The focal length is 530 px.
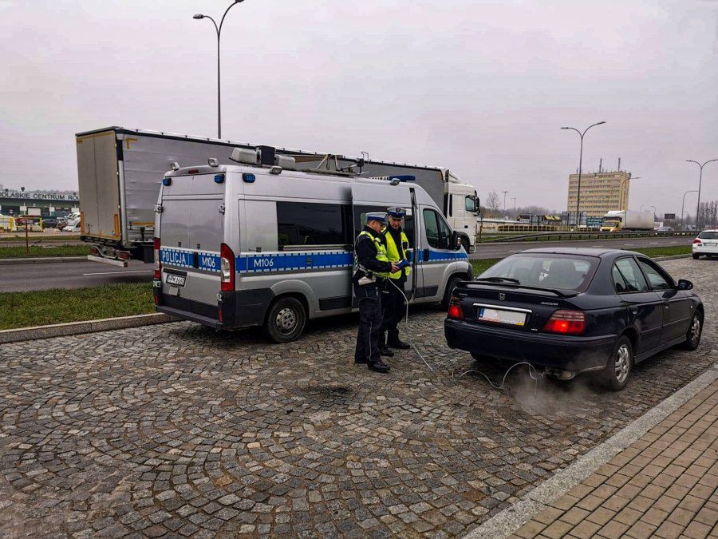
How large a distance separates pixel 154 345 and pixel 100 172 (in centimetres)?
753

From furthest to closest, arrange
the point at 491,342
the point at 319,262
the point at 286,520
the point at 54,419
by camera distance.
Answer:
the point at 319,262, the point at 491,342, the point at 54,419, the point at 286,520

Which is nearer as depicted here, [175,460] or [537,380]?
[175,460]

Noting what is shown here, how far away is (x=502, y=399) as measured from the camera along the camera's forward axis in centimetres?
512

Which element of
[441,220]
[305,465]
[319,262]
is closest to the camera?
[305,465]

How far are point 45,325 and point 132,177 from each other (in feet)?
18.8

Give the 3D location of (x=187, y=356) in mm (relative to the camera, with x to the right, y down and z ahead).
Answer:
(-2089, 1057, 6445)

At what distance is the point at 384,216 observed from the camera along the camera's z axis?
21.1 feet

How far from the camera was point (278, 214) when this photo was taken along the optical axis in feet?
23.0

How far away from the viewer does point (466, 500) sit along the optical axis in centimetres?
331

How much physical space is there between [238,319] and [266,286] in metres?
0.56

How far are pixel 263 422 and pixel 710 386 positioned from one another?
4.62 meters

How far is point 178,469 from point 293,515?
101 centimetres

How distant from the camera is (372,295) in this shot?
626 cm

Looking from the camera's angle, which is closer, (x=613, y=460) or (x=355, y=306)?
(x=613, y=460)

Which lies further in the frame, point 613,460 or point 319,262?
point 319,262

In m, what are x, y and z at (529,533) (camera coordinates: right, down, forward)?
(0.94, 1.45, 2.91)

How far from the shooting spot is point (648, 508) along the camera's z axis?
318 centimetres

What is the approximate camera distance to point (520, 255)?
6418 mm

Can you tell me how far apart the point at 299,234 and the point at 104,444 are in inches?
153

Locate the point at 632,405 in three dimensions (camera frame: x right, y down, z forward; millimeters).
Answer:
(2622, 1302, 5090)

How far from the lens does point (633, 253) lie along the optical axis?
6305mm

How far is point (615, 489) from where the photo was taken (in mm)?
3395
